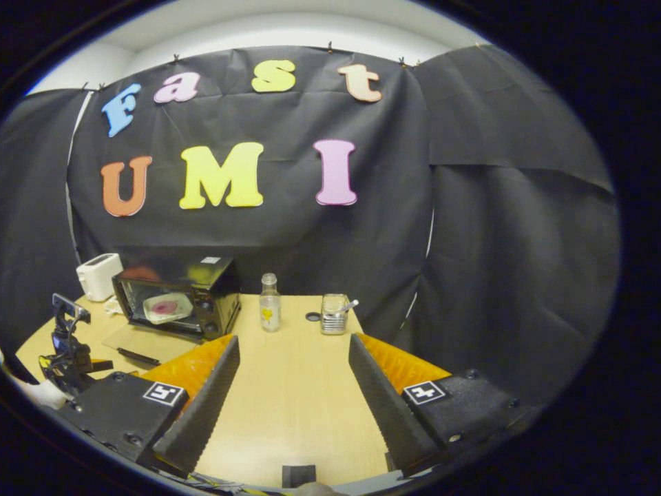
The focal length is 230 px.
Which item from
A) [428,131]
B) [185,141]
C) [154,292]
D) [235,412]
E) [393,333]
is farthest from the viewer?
[393,333]

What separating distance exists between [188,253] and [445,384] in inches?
38.16

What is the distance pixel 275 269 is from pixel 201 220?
390 millimetres

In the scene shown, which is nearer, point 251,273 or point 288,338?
point 288,338

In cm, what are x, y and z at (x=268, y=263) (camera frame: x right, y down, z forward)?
(-25.0, 7.2, 87.2)

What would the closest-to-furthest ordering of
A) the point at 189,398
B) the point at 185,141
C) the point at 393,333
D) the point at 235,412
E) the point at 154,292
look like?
the point at 189,398 → the point at 235,412 → the point at 154,292 → the point at 185,141 → the point at 393,333

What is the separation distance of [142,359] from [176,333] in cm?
15.0

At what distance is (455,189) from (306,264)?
729 millimetres

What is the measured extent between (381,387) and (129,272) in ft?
2.357

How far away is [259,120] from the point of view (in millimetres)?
734

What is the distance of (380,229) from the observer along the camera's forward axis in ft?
3.035

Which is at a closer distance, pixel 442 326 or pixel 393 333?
pixel 442 326

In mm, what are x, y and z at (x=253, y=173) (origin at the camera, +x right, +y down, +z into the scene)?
(-291, -335, 786)

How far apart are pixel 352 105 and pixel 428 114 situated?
0.398 metres

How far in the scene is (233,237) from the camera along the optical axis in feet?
2.702

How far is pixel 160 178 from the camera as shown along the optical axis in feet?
2.229

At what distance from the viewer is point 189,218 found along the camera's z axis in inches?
30.10

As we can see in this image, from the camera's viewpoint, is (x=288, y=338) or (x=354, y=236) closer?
(x=288, y=338)

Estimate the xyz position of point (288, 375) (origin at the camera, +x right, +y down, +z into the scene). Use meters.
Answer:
(-0.082, 0.333, 0.425)

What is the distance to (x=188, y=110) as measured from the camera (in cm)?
63.6

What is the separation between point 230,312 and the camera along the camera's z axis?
1.849ft

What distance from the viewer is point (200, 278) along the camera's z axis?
0.481 meters

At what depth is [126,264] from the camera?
2.153ft
